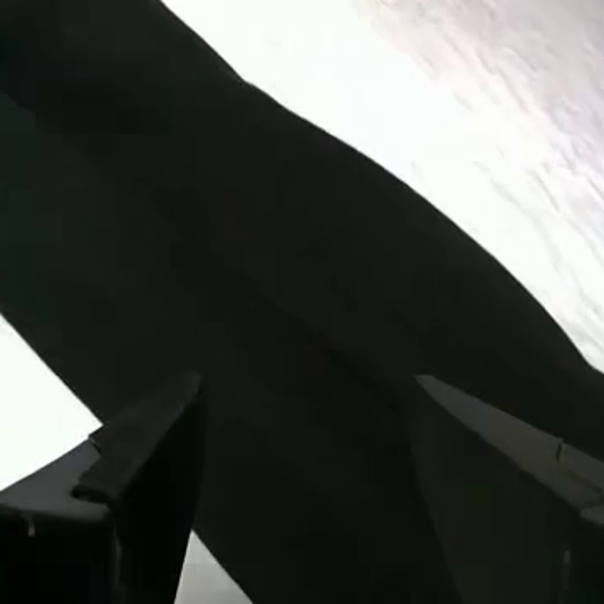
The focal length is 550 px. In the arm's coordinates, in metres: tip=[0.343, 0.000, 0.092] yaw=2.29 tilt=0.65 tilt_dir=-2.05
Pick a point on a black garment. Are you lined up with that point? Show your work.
Black garment: pixel (177, 234)
Where the gripper would land if lowered vertically: (346, 413)
Error right in the image ≈ -0.062 m
Error up in the image ≈ 0.067 m
Image right, in the arm's axes = (cos(yaw), sin(yaw)) = (cos(2.29), sin(2.29)) = (-0.659, 0.752)
Image up, in the arm's axes = (-sin(yaw), cos(yaw)) = (-0.752, -0.659)
Move = error right × image right + error up × image up = -0.062 × (-0.659, 0.752) + 0.067 × (-0.752, -0.659) = (-0.010, -0.091) m
Target = tip + move = (0.343, 0.000) + (-0.010, -0.091) = (0.333, -0.091) m
Distance to move = √((-0.010)² + (-0.091)²) = 0.092 m
Lined up (within 0.02 m)? 0.092 ≥ 0.02, so no
